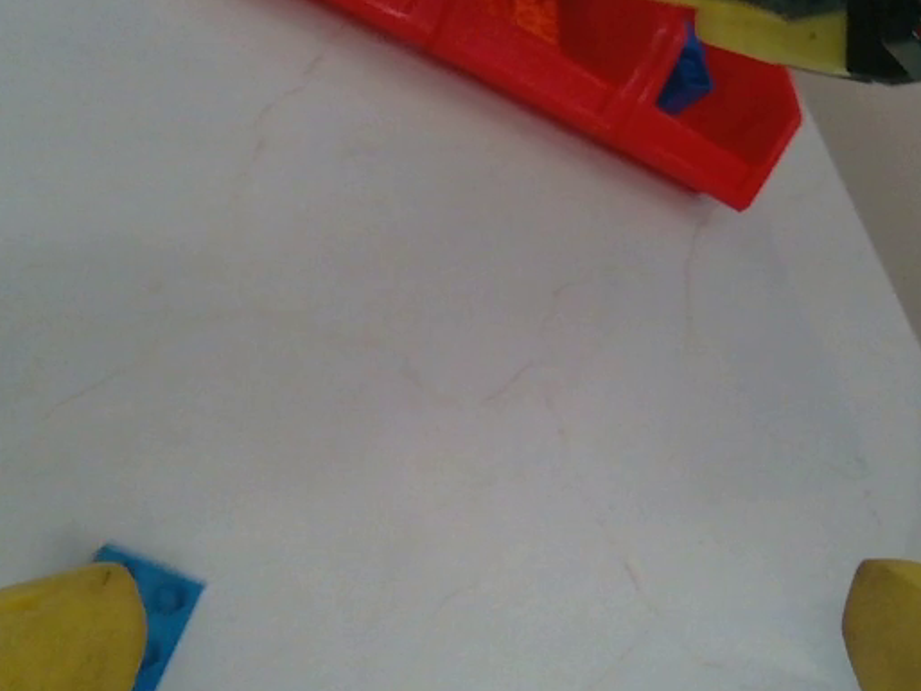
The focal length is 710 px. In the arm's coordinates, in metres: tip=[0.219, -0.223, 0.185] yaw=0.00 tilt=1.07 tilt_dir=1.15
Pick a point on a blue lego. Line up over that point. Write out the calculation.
Blue lego: at (169, 596)
Spot straight below the gripper: (172, 658)
Error right in the image: about -0.009 m
Error up in the image: about 0.015 m
Image right, in the arm's axes = (cos(yaw), sin(yaw)) = (cos(0.00), sin(0.00)) = (1.000, 0.000)
Image up, in the arm's axes = (-sin(yaw), cos(yaw)) = (0.000, 1.000)
Move = error right * image right + error up * image up = -0.009 * (1.000, 0.000) + 0.015 * (0.000, 1.000) = (-0.009, 0.015) m
New position = tip + move = (0.219, -0.223) + (-0.009, 0.015) = (0.210, -0.208) m
Distance to move = sqrt((-0.009)^2 + 0.015^2) = 0.017 m
Lined up before moving (within 0.02 m)? 0.017 < 0.02, so yes
